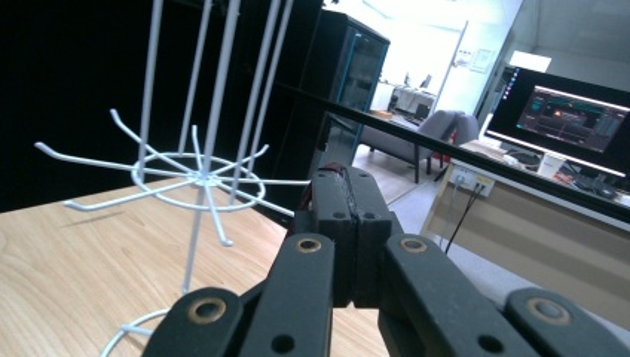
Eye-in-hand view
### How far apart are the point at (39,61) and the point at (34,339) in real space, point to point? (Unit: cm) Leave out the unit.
74.6

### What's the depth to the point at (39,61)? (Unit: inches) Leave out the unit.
30.3

